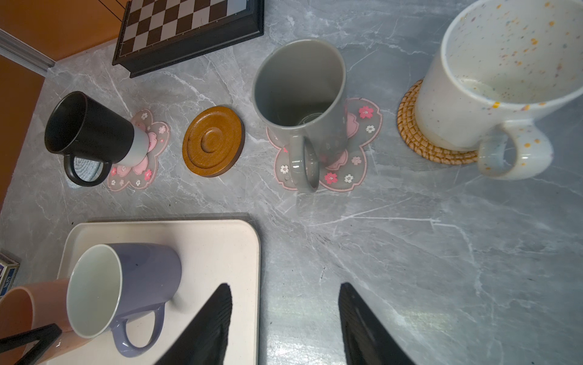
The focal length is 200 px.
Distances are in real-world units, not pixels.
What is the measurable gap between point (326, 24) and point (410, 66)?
0.468 ft

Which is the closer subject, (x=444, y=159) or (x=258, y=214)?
(x=444, y=159)

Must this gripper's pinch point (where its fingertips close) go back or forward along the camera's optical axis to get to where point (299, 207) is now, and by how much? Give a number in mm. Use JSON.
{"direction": "forward", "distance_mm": 169}

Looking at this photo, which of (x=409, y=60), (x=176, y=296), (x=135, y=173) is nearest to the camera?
(x=409, y=60)

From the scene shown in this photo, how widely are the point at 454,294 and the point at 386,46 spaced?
283 millimetres

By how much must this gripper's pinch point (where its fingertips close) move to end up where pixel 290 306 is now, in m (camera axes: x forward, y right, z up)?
(0.145, 0.008, -0.091)

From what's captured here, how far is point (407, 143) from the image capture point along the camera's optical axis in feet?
0.776

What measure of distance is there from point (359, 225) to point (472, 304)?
4.58 inches

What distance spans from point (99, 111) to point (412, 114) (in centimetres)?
42.4

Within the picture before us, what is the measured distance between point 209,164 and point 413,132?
27.6 centimetres

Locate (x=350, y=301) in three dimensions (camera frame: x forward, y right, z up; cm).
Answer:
(7.9, 2.6, -4.5)

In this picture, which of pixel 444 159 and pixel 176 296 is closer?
pixel 444 159

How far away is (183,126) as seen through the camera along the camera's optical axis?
0.362 m

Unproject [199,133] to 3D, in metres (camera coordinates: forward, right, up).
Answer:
(0.334, -0.138, 0.066)

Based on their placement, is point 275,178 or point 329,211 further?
point 275,178

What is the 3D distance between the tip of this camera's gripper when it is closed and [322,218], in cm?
16.4

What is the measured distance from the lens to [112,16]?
1.614 ft

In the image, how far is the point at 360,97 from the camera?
0.272m

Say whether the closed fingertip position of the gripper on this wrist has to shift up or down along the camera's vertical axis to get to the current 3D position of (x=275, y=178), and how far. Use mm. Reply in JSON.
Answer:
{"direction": "up", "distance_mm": 48}

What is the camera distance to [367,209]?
23.7 cm

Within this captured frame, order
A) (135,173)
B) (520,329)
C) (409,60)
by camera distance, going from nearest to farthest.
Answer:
1. (520,329)
2. (409,60)
3. (135,173)

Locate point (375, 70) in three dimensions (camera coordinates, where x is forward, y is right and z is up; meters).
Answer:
(0.275, 0.123, 0.134)

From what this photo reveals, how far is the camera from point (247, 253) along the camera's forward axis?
0.267m

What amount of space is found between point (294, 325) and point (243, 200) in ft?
0.513

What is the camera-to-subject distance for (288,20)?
0.345m

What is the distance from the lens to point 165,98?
1.295ft

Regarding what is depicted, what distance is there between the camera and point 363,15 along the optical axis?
0.300m
